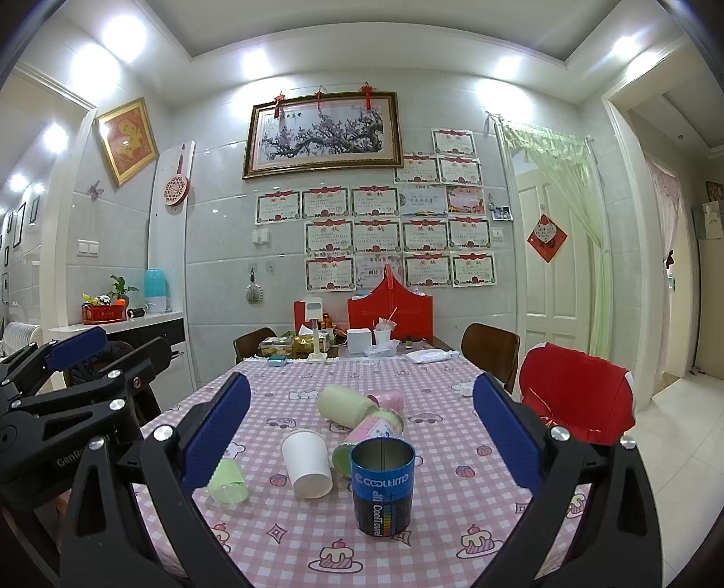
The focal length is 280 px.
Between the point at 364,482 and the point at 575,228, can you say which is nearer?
the point at 364,482

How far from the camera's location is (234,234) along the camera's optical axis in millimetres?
1520

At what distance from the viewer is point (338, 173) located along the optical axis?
1.50m

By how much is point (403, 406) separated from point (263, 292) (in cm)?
120.3

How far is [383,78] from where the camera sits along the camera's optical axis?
1.47m

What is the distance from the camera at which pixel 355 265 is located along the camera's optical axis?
1.51m

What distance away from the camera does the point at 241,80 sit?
146.5 centimetres

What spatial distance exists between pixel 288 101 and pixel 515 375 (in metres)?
1.97

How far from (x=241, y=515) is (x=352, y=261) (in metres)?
1.35

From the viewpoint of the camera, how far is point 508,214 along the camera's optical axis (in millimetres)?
1483

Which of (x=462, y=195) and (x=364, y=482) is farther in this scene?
(x=462, y=195)

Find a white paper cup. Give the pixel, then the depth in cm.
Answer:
(307, 463), 30.7 cm

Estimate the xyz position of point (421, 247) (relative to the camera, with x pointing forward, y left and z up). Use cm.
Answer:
(150.3, -33.7, 26.8)

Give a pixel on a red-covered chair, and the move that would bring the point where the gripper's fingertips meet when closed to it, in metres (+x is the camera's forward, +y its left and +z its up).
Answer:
(575, 398), offset (0.382, -0.538, -0.222)

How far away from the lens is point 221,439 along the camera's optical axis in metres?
0.08

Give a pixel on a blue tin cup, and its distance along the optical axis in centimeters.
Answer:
(383, 486), 21.3 centimeters

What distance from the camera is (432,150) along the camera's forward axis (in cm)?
148.0

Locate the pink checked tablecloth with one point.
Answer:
(430, 556)

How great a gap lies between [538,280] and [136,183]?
10.560 feet

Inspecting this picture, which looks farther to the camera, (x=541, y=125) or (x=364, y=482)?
(x=541, y=125)

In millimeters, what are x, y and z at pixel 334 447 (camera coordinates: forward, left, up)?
(431, 45, -261)
